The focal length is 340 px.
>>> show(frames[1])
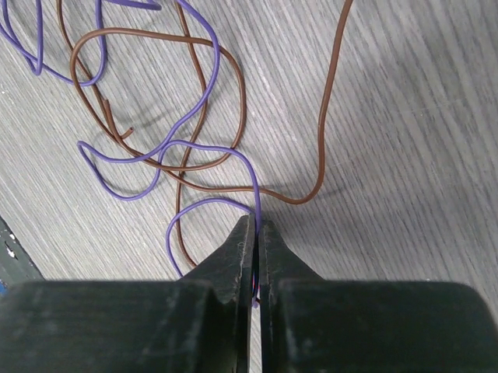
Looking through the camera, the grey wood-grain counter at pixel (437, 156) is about 111 mm away.
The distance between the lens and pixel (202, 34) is 129 mm.
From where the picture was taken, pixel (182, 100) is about 144 mm away.
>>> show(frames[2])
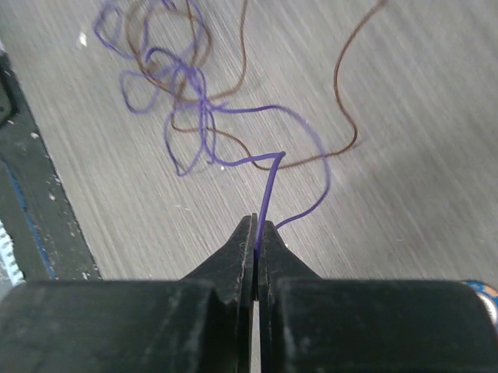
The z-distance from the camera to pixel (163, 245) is 308 mm.
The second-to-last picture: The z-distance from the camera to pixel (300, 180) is 136 mm.
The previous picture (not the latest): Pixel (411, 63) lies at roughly 104 mm from the camera.
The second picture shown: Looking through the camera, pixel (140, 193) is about 316 mm away.
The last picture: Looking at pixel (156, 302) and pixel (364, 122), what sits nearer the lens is pixel (156, 302).
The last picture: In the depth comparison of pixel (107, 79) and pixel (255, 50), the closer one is pixel (255, 50).
